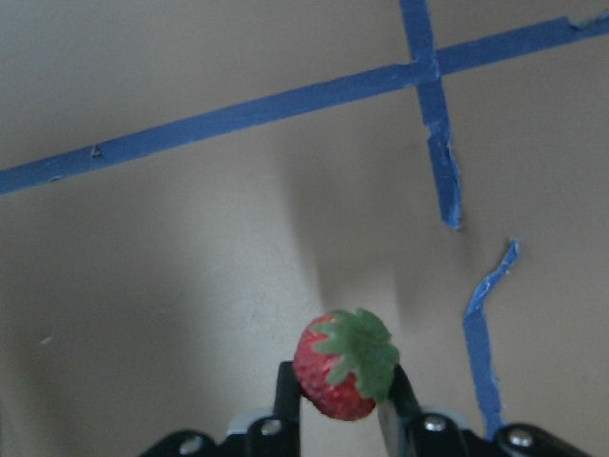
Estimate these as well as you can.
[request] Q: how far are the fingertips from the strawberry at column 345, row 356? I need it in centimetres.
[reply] 3.6
